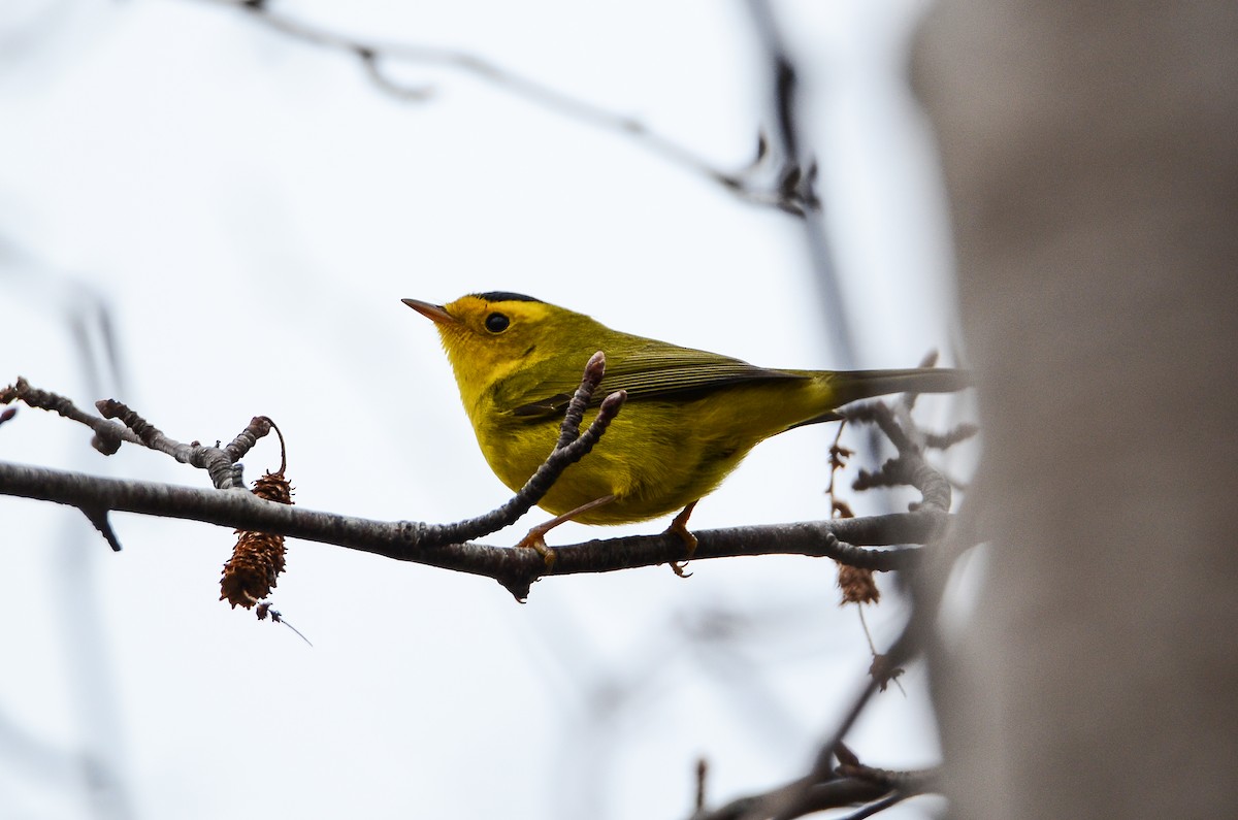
Of the yellow bird @ [656, 411] and the dried seed cone @ [256, 553], the one sitting further away is the yellow bird.
In this image, the depth of the point at [1149, 310] is roughly 0.170 m.
The point at [1188, 19] is at a depth of 0.173 m.
Looking through the camera, the point at [1153, 157] is about 0.173 m away.
The distance from the camera to the point at [1140, 117] is 0.173 m.
The estimated distance from the yellow bird @ [656, 411] to the point at [1149, 310] is 0.202 m.
The Euclidean distance from the dried seed cone @ [256, 553] to the point at [1188, 19] measures 0.175 m.
